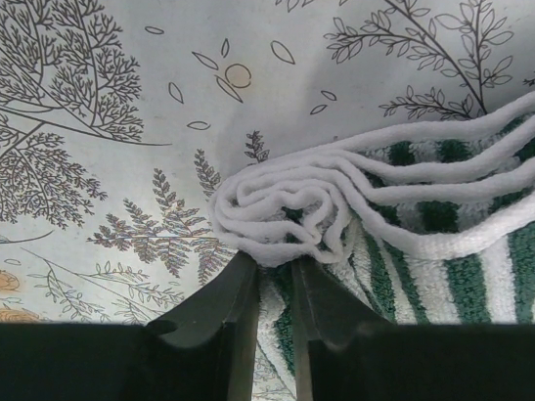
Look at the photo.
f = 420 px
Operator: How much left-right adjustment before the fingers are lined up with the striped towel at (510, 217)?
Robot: right 6.2 centimetres
